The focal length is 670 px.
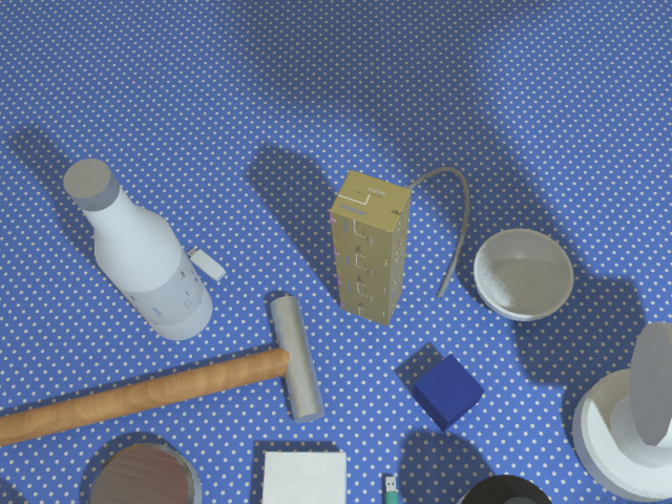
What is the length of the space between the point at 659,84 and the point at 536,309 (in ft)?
1.04

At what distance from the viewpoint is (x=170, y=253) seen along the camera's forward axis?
1.666 ft

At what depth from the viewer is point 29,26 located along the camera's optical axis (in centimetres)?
81.0

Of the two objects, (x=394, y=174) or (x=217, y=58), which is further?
(x=217, y=58)

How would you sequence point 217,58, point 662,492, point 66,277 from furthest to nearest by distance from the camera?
point 217,58 → point 66,277 → point 662,492

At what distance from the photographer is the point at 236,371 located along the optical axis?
0.58m

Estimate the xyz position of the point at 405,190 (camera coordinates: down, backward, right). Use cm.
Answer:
(-4.3, -46.4, 4.9)

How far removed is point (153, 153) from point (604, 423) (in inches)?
20.21

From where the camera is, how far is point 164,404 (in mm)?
582

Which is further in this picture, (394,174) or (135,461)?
(394,174)

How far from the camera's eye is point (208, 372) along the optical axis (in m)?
0.58

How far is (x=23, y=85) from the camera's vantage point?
2.524ft

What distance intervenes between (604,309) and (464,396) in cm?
17.3

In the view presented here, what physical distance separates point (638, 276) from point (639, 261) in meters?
0.02

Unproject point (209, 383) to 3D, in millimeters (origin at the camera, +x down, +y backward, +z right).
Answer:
(114, -578, -109)

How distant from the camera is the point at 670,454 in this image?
46.9 centimetres

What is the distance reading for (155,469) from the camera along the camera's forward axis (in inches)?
21.15
